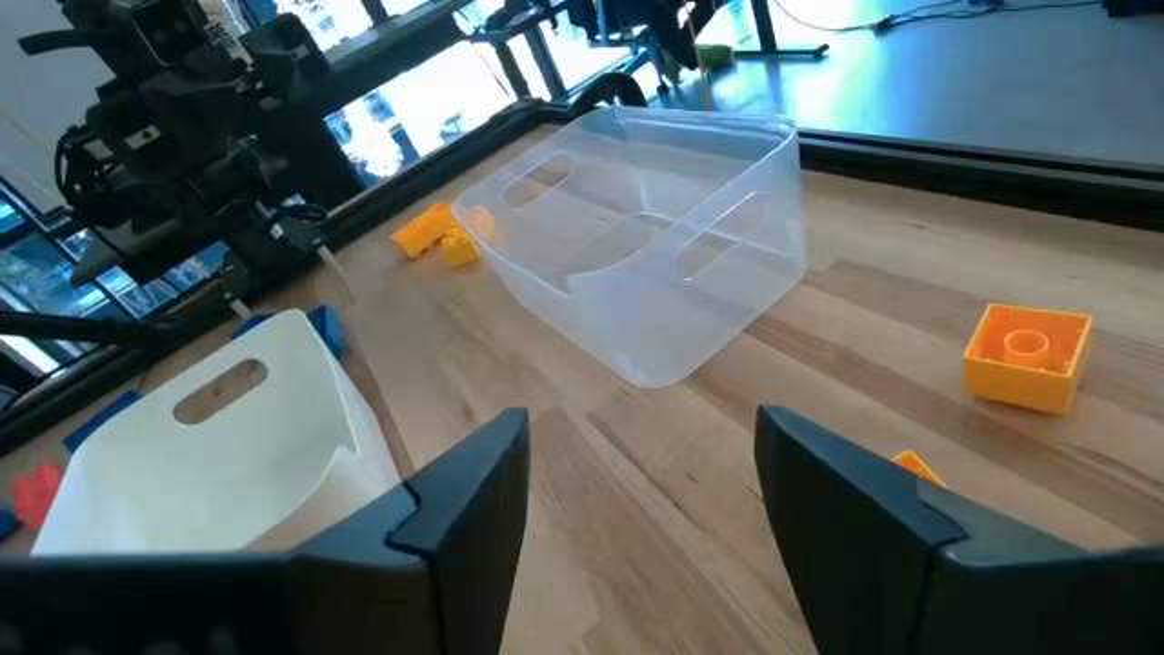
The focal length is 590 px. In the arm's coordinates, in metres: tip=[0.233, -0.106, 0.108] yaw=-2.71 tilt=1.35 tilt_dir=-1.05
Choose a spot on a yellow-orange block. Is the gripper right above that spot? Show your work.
Yellow-orange block: pixel (1024, 355)
Spot straight below the gripper: below the image
Gap right in the image ≈ 0.115 m
Gap up in the image ≈ 0.087 m
Image right, in the arm's axes = (cos(yaw), sin(yaw)) = (cos(-2.71), sin(-2.71)) = (-0.908, -0.418)
Image up, in the arm's axes = (-sin(yaw), cos(yaw)) = (0.418, -0.908)
Move = gap right × image right + gap up × image up = 0.115 × (-0.908, -0.418) + 0.087 × (0.418, -0.908) = (-0.068, -0.127) m
Goal = tip + move = (0.233, -0.106) + (-0.068, -0.127) = (0.165, -0.233) m
Length of the move = √((-0.068)² + (-0.127)²) = 0.144 m
Lined up (within 0.02 m)? 0.144 ≥ 0.02, so no
